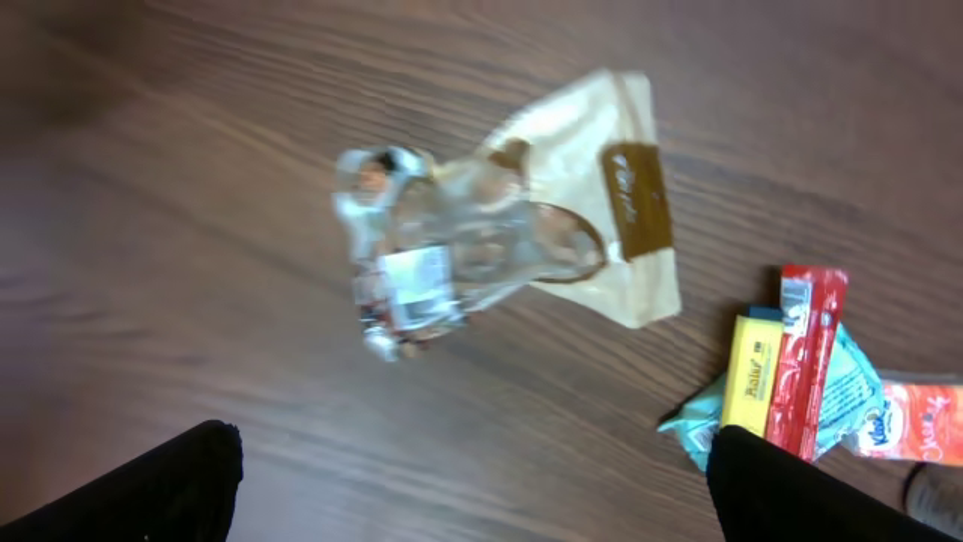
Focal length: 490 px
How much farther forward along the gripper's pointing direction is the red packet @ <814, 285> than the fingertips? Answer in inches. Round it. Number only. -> 7
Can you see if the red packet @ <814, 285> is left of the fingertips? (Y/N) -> N
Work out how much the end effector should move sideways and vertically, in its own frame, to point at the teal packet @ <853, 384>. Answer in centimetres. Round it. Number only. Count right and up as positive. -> 22, -11
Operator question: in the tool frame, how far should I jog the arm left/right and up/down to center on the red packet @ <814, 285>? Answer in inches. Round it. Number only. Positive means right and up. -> 8, -2
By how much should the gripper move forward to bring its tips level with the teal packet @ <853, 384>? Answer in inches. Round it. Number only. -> 6
